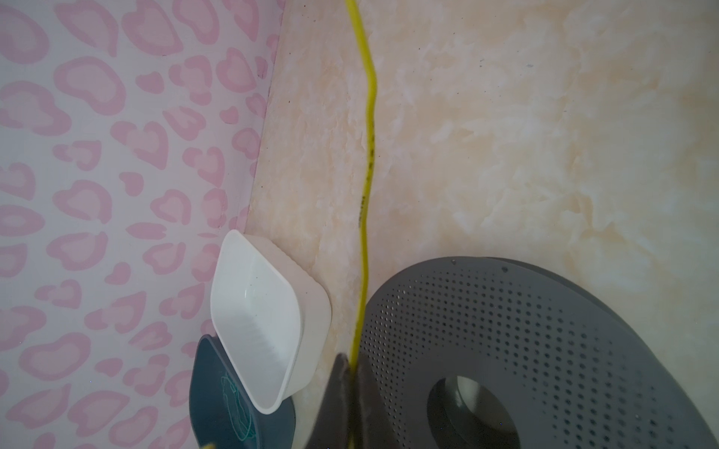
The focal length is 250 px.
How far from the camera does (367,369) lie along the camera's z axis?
3.27 inches

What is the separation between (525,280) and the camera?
0.143 m

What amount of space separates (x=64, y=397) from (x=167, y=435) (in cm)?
20.9

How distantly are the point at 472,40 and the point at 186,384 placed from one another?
73.1cm

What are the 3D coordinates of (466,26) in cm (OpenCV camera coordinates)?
(11.5, -18.3, 24.8)

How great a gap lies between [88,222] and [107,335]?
0.607ft

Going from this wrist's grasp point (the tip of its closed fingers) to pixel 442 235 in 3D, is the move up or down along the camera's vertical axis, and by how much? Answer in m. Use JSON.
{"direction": "up", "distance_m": 0.041}

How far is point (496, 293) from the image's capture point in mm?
152

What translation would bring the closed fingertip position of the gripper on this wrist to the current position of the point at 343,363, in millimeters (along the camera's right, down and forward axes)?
(-1, -7, -8)

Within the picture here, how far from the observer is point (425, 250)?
0.255m

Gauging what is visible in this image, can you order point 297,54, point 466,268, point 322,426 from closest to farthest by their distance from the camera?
point 322,426 → point 466,268 → point 297,54

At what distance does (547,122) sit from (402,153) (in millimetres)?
130

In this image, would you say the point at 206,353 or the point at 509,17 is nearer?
the point at 509,17

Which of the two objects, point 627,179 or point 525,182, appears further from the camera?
point 525,182

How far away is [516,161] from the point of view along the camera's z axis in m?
0.209

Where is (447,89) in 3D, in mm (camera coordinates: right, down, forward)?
(99, -128, 255)

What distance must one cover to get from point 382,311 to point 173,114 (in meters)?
0.473

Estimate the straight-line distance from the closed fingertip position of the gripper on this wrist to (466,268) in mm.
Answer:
107

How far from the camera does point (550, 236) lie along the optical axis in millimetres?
190

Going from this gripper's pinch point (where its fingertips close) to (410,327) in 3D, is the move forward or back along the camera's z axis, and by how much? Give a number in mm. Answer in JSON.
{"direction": "forward", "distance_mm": 92}

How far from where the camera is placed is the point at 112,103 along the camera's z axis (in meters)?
0.383

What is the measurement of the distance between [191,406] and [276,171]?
0.434 meters

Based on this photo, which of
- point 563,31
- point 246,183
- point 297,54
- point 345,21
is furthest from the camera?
point 246,183

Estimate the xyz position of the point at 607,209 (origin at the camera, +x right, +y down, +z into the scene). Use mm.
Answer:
(175, -9, 171)

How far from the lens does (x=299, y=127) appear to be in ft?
1.393

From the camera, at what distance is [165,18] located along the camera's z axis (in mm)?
406

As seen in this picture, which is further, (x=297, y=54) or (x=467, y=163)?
(x=297, y=54)
